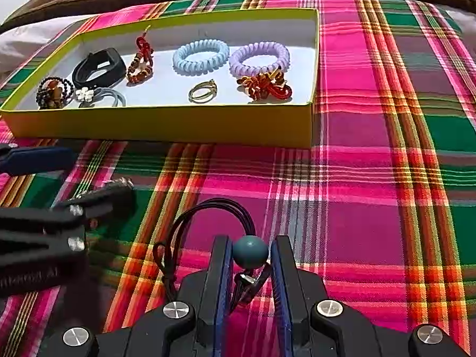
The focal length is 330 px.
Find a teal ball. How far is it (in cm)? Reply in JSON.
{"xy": [249, 249], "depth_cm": 11.2}
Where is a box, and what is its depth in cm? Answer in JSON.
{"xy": [158, 113], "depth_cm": 19.4}
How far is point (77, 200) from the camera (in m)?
0.147
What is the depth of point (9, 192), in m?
0.207
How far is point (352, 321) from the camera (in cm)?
7.2
